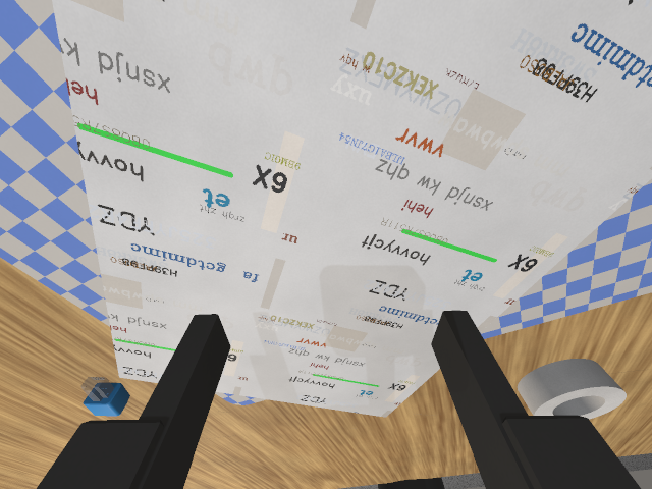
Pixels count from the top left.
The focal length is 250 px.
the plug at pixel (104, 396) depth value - 6.8 inches.
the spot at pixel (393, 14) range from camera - 2.8 inches.
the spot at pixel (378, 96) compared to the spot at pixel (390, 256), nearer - The spot at pixel (378, 96).
